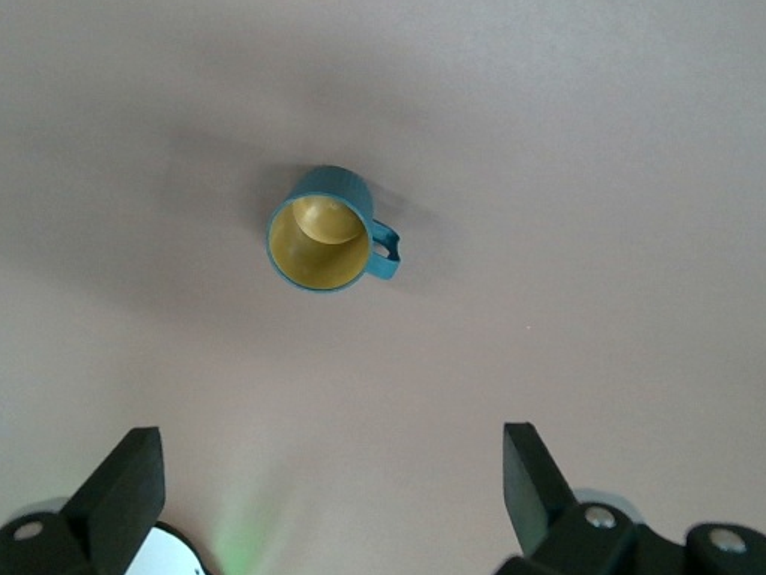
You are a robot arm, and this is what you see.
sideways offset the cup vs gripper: left by 2.6 cm
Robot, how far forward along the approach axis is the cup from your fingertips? 35.9 cm
